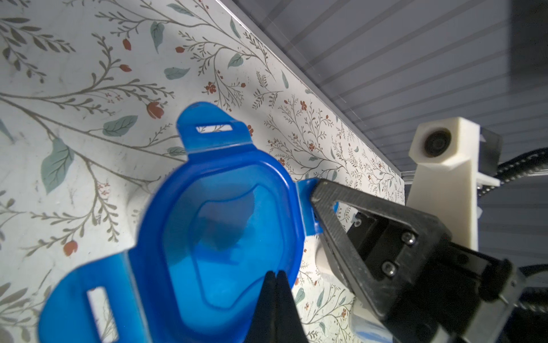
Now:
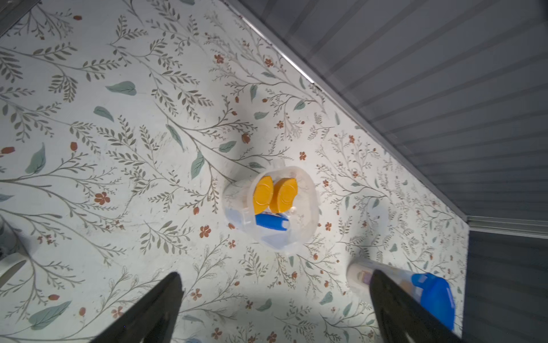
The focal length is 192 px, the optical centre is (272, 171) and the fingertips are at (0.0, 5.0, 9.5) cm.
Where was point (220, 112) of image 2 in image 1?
[94, 65]
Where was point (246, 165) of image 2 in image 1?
[163, 152]
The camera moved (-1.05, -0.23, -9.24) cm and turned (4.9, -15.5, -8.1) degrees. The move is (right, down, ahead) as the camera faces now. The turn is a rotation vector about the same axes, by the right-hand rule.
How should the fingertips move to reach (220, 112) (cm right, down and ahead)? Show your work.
In image 1: (94, 65)
Lens distortion: small
Corrected for the turn = (94, 65) rotated by (-4.9, 15.5, 8.1) degrees = (189, 85)
Disparity in x = 189 − 220 = -31 px
Pixels from centre = 189 − 272 = -83 px
Depth = (focal length × move right − pixels from centre × move ahead) / disparity = (192 × (-1.05) − (-83) × (-9.24)) / (-31) = (-201.6 − 766.92) / (-31) = -968.52 / (-31) = 31.2 cm
Right of the camera ≈ -8.6 cm
Down from the camera ≈ -9.0 cm
From the fingertips = (right, down, depth) − fingertips = (-8.6, -9.0, 31.2) − (0.0, 5.0, 9.5) = (-8.6, -14.0, 21.7) cm
If I closed now, would that point be between the fingertips? no
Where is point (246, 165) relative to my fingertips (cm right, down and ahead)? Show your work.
In image 1: (163, 152)
Lens distortion: small
Corrected for the turn = (163, 152) rotated by (-4.9, 15.5, 8.1) degrees = (226, 160)
Disparity in x = 226 − 246 = -20 px
Pixels from centre = 226 − 272 = -46 px
Depth = (focal length × move right − pixels from centre × move ahead) / disparity = (192 × (-1.05) − (-46) × (-9.24)) / (-20) = (-201.6 − 425.04) / (-20) = -626.64 / (-20) = 31.3 cm
Right of the camera = (x − centre x) × depth / focal length = (246 − 272) × 31.3 / 192 = -4.2 cm
Down from the camera = (y − centre y) × depth / focal length = (165 − 171) × 31.3 / 192 = -1.0 cm
From the fingertips = (right, down, depth) − fingertips = (-4.2, -1.0, 31.3) − (0.0, 5.0, 9.5) = (-4.2, -6.0, 21.8) cm
If I closed now, would that point be between the fingertips? no
